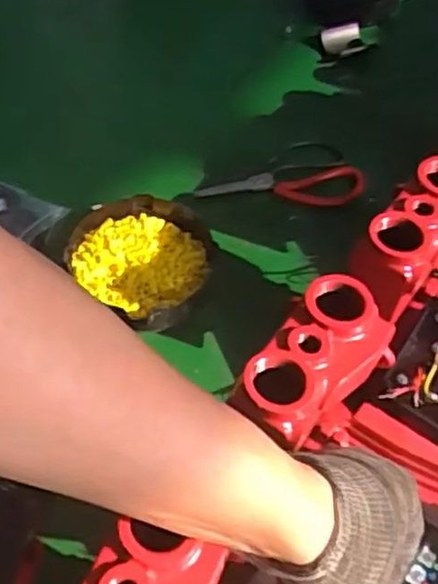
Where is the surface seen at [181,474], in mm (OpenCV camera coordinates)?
(-16, 75, 289)

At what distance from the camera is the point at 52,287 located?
25.0cm

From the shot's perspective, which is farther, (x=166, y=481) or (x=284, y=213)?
(x=284, y=213)

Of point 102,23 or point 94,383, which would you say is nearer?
point 94,383

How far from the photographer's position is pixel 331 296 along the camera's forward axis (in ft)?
1.497

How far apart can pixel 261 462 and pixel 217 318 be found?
0.400 metres

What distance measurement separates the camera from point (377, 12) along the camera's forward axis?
3.037 ft

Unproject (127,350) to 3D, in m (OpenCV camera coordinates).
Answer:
(-0.037, 0.023, 0.271)

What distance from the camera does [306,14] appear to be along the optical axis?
1.035m

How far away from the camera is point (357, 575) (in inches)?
13.61

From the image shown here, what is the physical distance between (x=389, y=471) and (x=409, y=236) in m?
0.170

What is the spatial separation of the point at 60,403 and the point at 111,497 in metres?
0.069

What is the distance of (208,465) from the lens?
0.293m

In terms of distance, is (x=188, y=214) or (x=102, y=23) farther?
(x=102, y=23)

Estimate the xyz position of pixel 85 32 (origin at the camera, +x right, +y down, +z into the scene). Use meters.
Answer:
(-0.237, -0.460, 1.155)

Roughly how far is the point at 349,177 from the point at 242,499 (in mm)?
523

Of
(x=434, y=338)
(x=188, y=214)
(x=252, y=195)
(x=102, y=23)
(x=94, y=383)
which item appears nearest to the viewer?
(x=94, y=383)

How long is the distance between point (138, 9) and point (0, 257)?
3.283 ft

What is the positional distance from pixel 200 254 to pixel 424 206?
0.245 m

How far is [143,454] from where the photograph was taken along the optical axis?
277 mm

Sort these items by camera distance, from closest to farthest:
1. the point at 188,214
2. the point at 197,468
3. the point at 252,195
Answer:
the point at 197,468 < the point at 188,214 < the point at 252,195

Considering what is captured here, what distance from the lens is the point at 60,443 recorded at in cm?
26.0

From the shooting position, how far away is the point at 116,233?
68.1 centimetres
